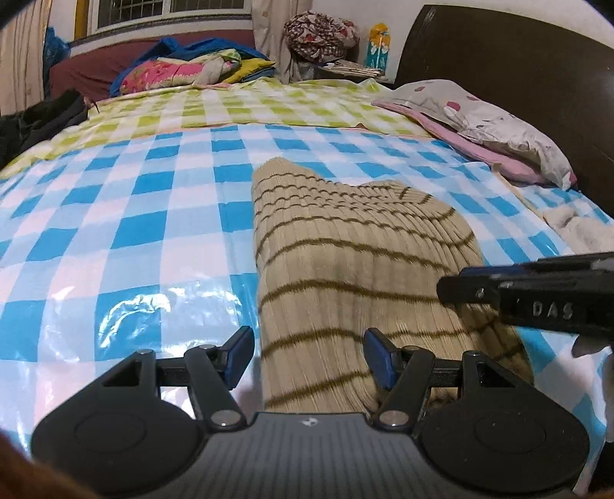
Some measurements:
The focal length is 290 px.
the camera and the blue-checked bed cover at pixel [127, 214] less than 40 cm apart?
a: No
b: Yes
b
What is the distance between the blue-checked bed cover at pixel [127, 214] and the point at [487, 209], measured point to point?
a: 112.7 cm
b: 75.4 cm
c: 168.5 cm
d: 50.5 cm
d
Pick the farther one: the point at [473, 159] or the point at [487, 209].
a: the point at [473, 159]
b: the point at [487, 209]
a
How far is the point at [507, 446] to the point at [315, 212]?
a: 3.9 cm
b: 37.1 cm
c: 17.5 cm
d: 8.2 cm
c
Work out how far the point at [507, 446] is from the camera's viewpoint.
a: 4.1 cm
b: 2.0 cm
a
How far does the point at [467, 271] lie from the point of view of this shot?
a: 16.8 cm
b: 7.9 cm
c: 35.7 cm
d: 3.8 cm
a
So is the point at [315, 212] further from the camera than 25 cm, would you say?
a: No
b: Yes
a
